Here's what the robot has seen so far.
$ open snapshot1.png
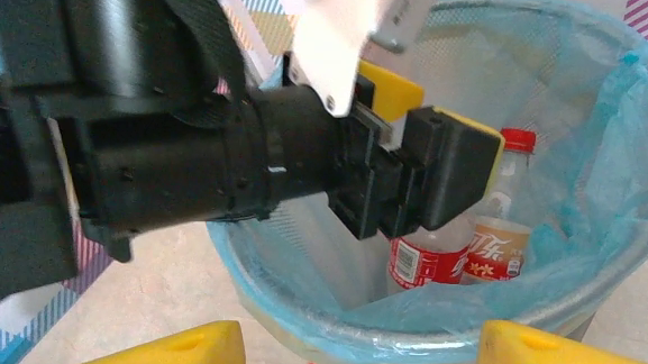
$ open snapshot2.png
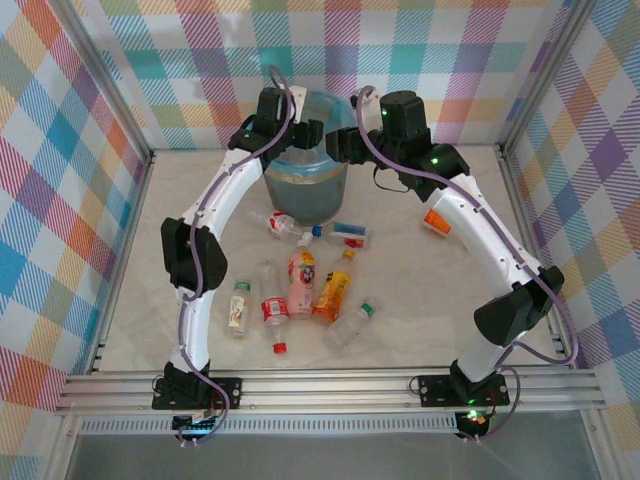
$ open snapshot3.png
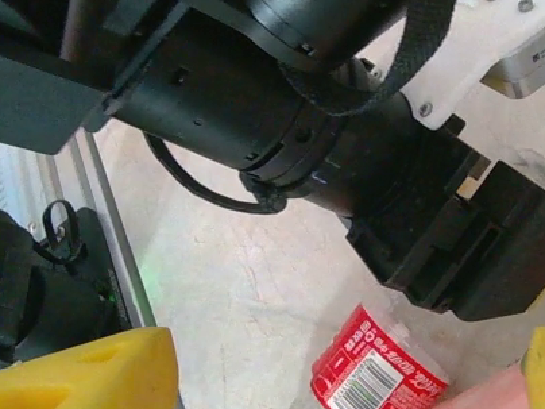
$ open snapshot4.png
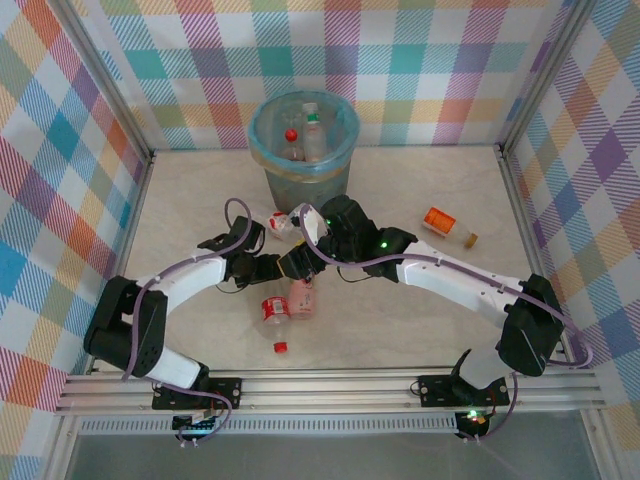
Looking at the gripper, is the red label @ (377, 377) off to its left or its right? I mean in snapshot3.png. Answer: Right.
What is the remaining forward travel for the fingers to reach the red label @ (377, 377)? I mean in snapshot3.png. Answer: 10.6 cm.
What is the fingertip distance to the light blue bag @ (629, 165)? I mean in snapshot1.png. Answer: 19.5 cm.
